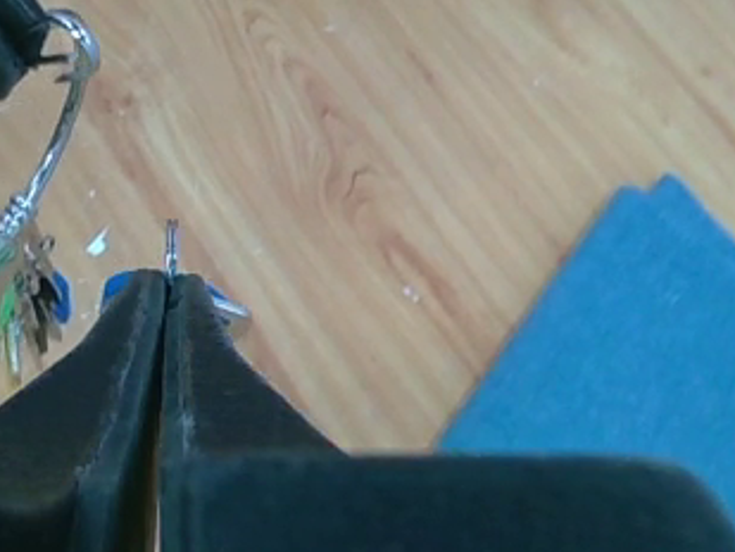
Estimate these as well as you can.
Query: How far does pixel x=13, y=239 sit from pixel x=348, y=279 (meters)? Roughly is fine. Tell me briefly.
Result: 0.27 metres
Query: How far does pixel x=334, y=236 sit from pixel x=448, y=155 (meters)? Roughly is fine. Tell me briefly.
Result: 0.09 metres
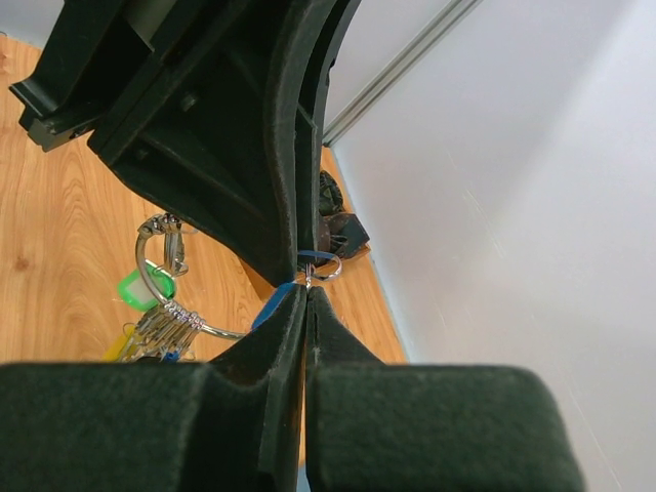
Query: How far does pixel x=456, y=333 sit from pixel x=379, y=106 (meters)? Roughly is fine. Tell me briefly.
Result: 0.52 metres
Query: How far does pixel x=334, y=210 sit from pixel x=42, y=38 (meters)? Roughly is fine. Tell me briefly.
Result: 0.53 metres
